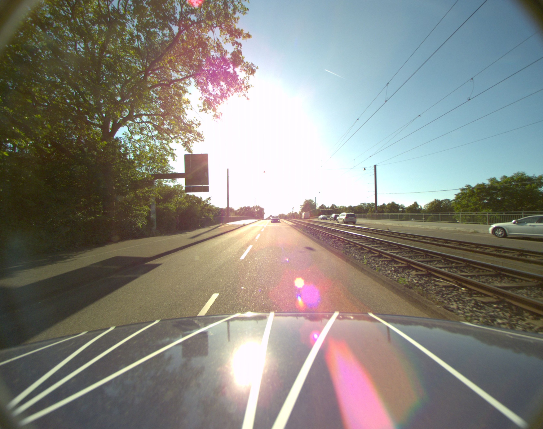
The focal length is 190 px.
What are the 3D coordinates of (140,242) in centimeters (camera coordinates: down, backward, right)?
(150, -1129, -784)

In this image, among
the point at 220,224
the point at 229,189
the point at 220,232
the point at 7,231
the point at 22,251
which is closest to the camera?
the point at 7,231

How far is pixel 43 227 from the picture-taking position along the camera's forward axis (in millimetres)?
7288

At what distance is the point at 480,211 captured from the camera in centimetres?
2250

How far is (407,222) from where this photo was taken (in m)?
25.7

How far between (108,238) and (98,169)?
11.6 feet

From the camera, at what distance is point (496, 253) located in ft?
22.4

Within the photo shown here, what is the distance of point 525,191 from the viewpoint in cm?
1939

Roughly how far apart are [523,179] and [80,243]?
38.1 m

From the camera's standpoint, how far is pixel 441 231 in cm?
1667

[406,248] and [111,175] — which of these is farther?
[111,175]

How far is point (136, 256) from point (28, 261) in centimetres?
324

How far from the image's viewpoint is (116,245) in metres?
9.99

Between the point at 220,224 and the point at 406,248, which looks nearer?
the point at 406,248

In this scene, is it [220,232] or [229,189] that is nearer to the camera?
[220,232]

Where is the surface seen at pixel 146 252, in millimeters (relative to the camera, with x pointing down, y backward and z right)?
(1579, -8378, -5518)

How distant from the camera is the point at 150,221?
13843mm

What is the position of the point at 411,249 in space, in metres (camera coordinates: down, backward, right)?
(1.34, -7.86, 5.74)

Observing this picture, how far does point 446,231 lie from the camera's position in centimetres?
1658

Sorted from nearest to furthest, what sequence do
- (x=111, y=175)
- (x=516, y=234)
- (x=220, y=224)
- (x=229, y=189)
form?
1. (x=111, y=175)
2. (x=516, y=234)
3. (x=220, y=224)
4. (x=229, y=189)

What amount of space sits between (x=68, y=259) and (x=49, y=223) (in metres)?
1.92

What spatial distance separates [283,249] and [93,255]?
25.9ft

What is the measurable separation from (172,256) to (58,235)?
450 cm
